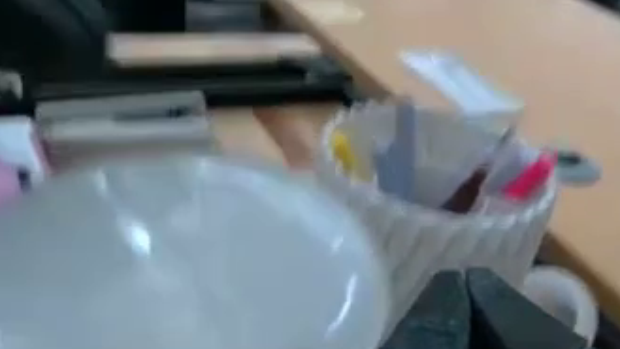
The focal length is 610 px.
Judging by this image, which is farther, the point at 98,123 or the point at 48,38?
the point at 98,123

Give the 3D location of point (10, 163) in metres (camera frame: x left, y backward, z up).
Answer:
(0.184, -0.411, 0.006)

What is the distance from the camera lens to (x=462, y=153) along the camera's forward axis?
1.079ft

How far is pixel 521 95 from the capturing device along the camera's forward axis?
739mm

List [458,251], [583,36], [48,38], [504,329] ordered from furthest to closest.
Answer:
[583,36] → [458,251] → [48,38] → [504,329]

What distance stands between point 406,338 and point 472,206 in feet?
0.68

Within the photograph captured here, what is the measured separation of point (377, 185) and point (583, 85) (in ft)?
2.04

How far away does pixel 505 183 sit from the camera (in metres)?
0.30

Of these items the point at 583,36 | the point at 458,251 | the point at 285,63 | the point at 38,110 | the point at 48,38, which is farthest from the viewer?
the point at 583,36

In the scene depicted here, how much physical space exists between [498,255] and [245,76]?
1.359ft

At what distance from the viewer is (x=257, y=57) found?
66.8 cm

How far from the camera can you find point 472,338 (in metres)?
0.08

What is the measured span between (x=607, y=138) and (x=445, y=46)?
28.6cm

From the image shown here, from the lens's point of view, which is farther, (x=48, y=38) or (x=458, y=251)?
(x=458, y=251)

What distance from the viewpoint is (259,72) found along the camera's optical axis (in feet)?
2.08

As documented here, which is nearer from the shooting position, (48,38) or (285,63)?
(48,38)

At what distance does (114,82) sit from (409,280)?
0.40 meters

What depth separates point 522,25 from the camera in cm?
103.2

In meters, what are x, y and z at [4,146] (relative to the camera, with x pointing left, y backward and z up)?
(0.193, -0.424, 0.017)

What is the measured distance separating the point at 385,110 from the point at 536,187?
0.289 ft

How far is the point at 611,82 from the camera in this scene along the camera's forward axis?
2.745 feet

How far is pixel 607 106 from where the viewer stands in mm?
743

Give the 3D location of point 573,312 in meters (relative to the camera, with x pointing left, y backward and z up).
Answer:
(-0.151, -0.329, -0.079)
